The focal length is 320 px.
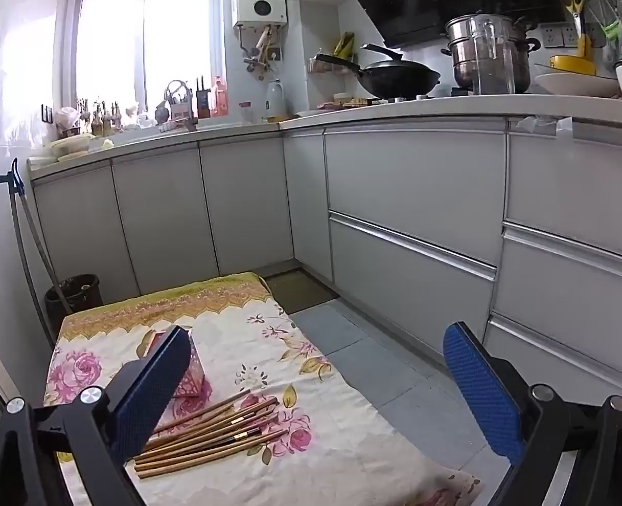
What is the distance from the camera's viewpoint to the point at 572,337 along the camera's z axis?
455 mm

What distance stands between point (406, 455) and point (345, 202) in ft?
2.875

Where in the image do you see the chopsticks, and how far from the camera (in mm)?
(216, 434), 405 mm

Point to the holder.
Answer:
[193, 375]

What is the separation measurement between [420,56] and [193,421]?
5.047 ft

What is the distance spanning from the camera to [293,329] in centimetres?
66.9

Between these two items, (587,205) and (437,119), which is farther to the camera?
(437,119)

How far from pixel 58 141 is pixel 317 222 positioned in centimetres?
134.0

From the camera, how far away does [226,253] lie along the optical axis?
1467 millimetres

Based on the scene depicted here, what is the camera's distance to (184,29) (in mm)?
1565

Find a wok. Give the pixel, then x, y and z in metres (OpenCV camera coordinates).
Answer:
(397, 75), at (0.309, -0.629, 0.969)

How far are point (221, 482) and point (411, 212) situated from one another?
29.92 inches

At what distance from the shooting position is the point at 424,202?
2.519 feet

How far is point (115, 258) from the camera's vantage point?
1.207m

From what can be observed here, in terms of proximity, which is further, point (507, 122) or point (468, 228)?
point (468, 228)

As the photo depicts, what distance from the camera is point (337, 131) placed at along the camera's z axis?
1.026 metres

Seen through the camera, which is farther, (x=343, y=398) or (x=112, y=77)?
(x=112, y=77)

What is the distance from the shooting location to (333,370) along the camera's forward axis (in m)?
0.534

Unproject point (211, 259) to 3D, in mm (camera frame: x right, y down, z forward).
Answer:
(-467, 33, 1439)

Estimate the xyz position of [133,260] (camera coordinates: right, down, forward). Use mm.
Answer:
(-795, 41, 1252)
